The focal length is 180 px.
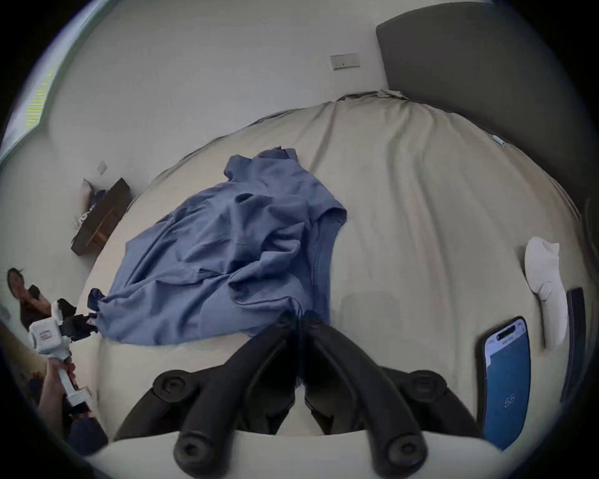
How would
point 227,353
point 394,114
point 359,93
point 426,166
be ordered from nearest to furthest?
point 227,353
point 426,166
point 394,114
point 359,93

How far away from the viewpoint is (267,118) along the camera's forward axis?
941 mm

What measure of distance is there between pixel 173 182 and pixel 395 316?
0.92 m

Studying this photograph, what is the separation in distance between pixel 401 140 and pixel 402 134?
0.04 metres

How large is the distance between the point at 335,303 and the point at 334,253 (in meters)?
0.06

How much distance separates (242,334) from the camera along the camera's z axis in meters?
0.15

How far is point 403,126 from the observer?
1.189ft

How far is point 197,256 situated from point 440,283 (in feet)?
0.94

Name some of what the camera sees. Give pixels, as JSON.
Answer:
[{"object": "phone", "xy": [505, 382]}]

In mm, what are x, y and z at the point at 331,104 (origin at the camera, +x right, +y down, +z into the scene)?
(173, -738, 776)

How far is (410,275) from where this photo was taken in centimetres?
14.5

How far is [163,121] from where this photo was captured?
2.687 feet

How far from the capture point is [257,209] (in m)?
0.21

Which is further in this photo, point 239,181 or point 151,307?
point 239,181

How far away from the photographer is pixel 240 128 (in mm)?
987

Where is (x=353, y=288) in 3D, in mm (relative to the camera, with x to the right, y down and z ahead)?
(51, 45, 157)

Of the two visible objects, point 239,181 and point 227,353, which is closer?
point 227,353

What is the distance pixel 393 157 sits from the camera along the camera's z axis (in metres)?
0.27
